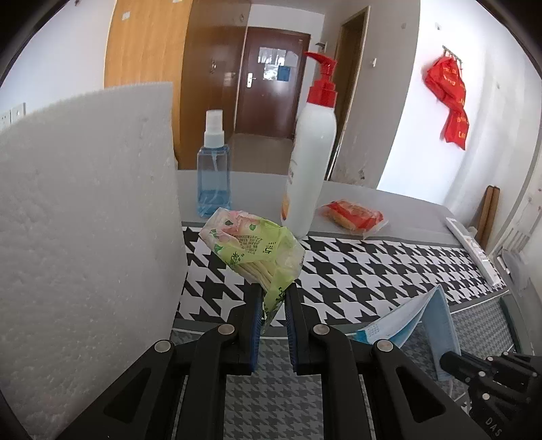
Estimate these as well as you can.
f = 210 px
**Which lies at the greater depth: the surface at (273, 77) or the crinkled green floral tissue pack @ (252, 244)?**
the surface at (273, 77)

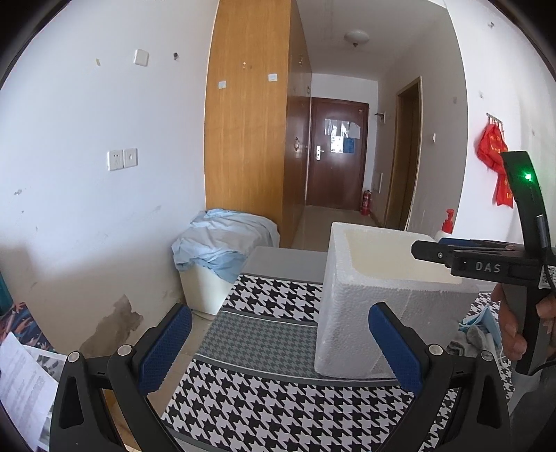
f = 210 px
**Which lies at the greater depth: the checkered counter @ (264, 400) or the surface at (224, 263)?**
the surface at (224, 263)

